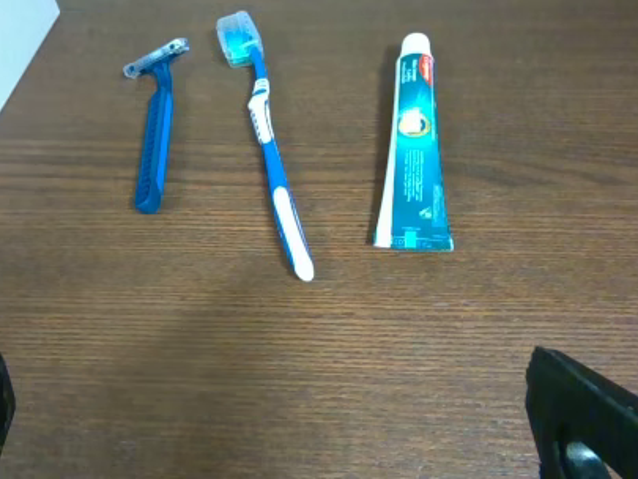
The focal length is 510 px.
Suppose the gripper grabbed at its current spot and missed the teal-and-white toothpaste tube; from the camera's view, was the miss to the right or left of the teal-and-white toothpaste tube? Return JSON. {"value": "left"}
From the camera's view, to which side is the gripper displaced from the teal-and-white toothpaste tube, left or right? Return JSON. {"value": "left"}
